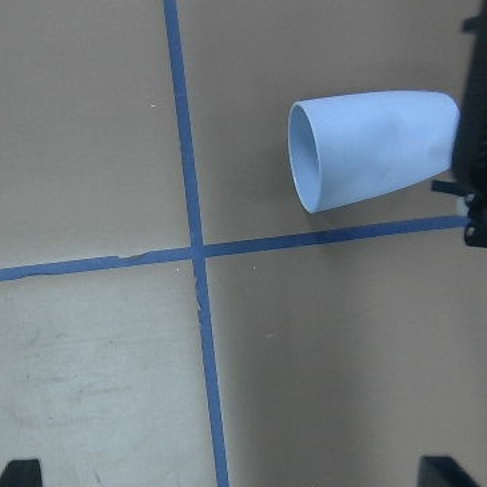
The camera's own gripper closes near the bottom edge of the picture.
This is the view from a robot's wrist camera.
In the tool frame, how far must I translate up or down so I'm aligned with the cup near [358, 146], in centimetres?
Up by 9.7 cm.
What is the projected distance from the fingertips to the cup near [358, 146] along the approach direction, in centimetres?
27.9 cm.
